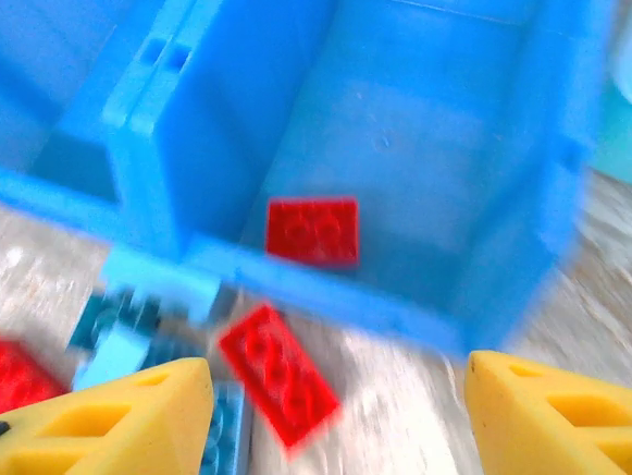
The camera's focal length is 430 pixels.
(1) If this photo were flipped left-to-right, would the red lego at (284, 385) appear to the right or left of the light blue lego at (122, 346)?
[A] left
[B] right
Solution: A
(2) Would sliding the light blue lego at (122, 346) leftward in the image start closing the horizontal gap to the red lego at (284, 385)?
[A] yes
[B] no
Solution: B
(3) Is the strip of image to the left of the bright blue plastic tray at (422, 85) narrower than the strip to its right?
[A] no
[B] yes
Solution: A
